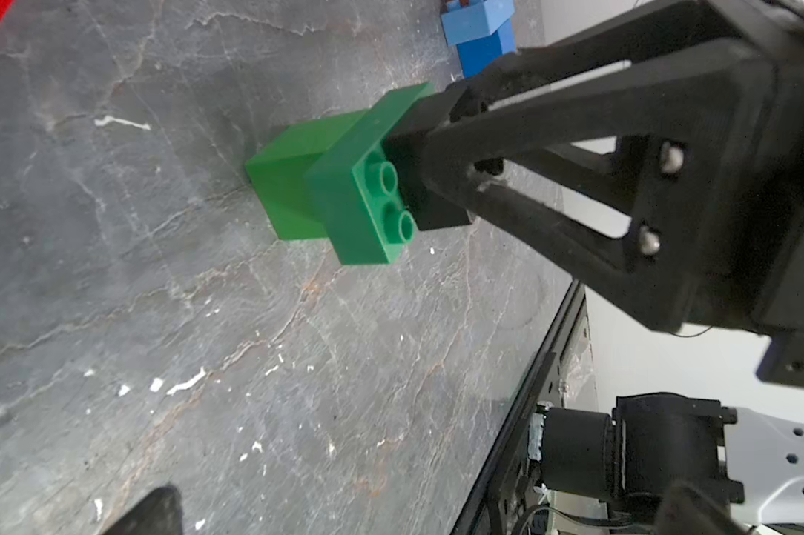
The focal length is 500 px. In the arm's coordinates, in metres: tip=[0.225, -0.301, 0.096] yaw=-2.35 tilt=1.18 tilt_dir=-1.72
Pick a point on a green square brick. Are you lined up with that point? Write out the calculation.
Green square brick: pixel (349, 180)
Going straight down, the gripper lands at: (128, 441)
Error right in the picture ≈ 0.026 m
Error up in the picture ≈ 0.066 m
Picture right, in the arm's axes = (cos(yaw), sin(yaw)) = (cos(-2.35), sin(-2.35)) = (-0.703, -0.711)
Picture up, in the arm's axes = (-sin(yaw), cos(yaw)) = (0.711, -0.703)
Move = error right × picture right + error up × picture up = 0.026 × (-0.703, -0.711) + 0.066 × (0.711, -0.703) = (0.029, -0.065) m
Goal = tip + move = (0.225, -0.301) + (0.029, -0.065) = (0.254, -0.366) m
Distance to move = √(0.029² + (-0.065)²) = 0.071 m
Lined up (within 0.02 m)? 0.071 ≥ 0.02, so no
